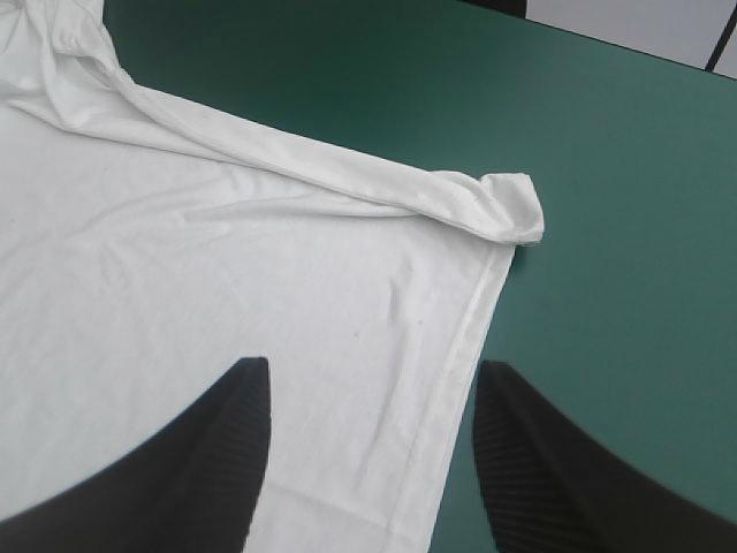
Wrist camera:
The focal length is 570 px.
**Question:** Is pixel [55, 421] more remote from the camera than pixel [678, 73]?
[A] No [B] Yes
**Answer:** [A]

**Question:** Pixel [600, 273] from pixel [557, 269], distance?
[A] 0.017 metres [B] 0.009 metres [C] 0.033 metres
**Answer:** [C]

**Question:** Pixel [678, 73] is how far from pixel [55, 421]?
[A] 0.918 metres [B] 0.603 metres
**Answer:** [B]

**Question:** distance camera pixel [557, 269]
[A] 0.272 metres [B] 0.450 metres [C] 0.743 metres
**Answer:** [B]

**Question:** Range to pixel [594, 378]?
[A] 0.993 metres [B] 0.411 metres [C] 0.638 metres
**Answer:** [B]

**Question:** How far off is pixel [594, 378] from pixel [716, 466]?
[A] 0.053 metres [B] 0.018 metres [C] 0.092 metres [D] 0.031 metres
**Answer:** [C]

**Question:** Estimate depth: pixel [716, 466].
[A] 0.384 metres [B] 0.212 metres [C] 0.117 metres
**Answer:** [A]

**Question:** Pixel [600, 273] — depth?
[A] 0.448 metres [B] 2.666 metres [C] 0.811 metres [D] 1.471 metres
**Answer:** [A]

